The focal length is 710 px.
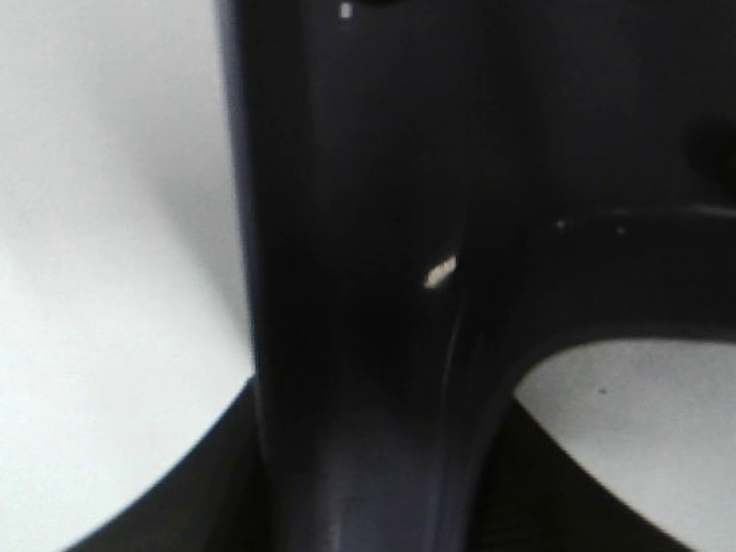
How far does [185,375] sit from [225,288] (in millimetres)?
25

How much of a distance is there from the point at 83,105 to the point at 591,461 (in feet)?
0.338

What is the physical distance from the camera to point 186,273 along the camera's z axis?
114 millimetres

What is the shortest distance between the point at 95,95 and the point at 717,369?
0.101 metres

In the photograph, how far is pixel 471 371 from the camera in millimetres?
125

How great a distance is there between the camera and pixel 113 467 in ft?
0.505

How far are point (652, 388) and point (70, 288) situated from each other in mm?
97

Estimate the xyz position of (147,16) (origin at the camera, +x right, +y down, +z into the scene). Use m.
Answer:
(-0.027, -0.031, 0.086)

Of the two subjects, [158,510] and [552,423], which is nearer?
[158,510]

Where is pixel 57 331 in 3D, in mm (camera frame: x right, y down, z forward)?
(-54, 10, 128)

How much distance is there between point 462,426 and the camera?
0.398 ft

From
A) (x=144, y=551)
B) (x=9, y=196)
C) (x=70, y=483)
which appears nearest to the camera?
(x=144, y=551)

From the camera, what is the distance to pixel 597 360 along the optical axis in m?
0.119

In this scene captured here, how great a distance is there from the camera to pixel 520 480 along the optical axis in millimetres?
88

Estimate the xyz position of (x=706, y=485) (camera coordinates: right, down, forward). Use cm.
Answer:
(6.1, 3.7, 13.1)

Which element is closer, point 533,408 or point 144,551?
point 144,551

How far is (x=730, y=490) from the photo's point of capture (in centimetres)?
13.1

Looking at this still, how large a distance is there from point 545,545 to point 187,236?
66 mm

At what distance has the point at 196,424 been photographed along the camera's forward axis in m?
0.140

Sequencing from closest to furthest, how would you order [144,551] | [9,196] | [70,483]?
[144,551] < [9,196] < [70,483]

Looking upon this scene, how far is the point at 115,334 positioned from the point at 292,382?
0.032 m

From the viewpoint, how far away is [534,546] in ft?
0.259
